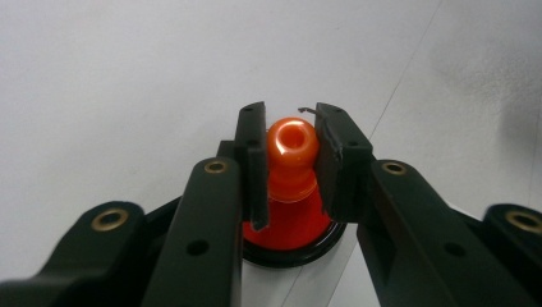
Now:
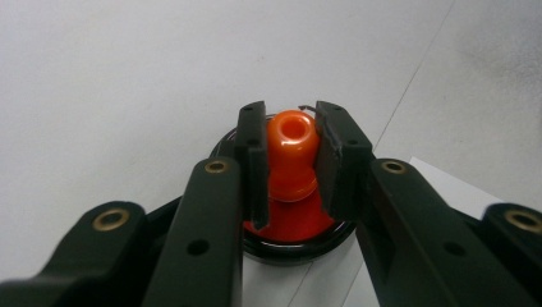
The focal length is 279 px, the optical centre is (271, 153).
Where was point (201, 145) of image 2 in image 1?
[199, 155]
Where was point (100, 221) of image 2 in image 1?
on the gripper
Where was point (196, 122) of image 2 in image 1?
[193, 131]
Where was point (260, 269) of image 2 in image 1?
[253, 272]
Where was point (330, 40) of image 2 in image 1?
[319, 52]
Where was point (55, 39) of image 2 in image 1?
[43, 37]
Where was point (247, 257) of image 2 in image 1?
[244, 260]
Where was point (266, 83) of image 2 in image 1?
[259, 94]
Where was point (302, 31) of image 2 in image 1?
[293, 41]
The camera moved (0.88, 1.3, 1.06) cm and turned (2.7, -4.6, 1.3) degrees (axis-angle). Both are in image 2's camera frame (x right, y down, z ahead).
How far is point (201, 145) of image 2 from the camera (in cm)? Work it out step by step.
Same point in image 1: (199, 155)
Lens distortion: small
With the camera's turn undone = (199, 155) rotated by (-2.7, 4.6, -1.3) degrees = (223, 169)
Parallax in y = 169 - 145 = 24 px
Pixels from centre = 169 - 153 = 16 px
Depth = (focal length * move down - pixels from centre * move ahead) / parallax = (279 * 1.3 - 16 * 1.06) / 24 = (362.7 - 16.96) / 24 = 345.74 / 24 = 14.4 cm
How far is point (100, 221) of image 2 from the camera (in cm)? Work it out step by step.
Same point in image 1: it moves with the camera, so can't triangulate
Estimated depth: about 5.7 cm
